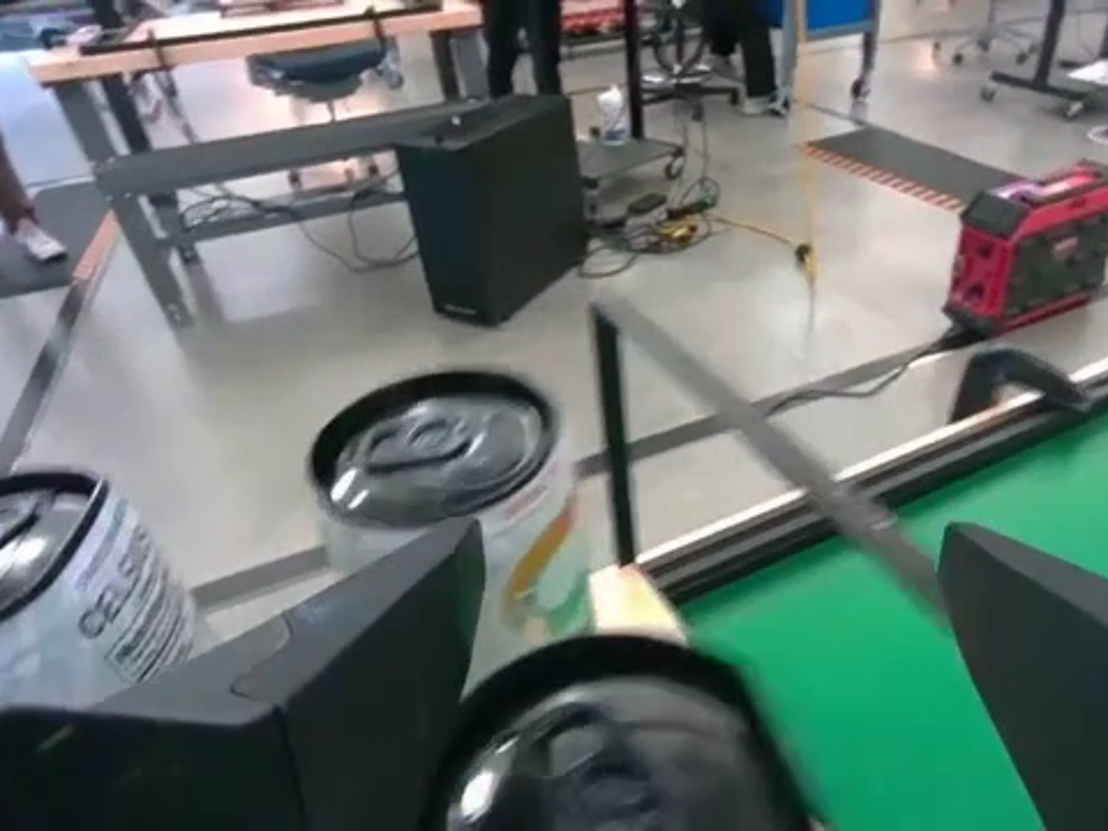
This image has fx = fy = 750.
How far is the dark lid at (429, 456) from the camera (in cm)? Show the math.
Actual span ~ 4.5 cm
Edge pixels: (336, 476), (548, 433)
Span in pixels = sqrt((548 - 336)**2 + (476 - 433)**2) = 216 px
Depth = focal length * actual span / span in pixels = 750 * 4.5 / 216 = 15.6 cm
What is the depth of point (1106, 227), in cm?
219.1
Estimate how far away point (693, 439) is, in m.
1.742
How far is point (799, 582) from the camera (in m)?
0.386
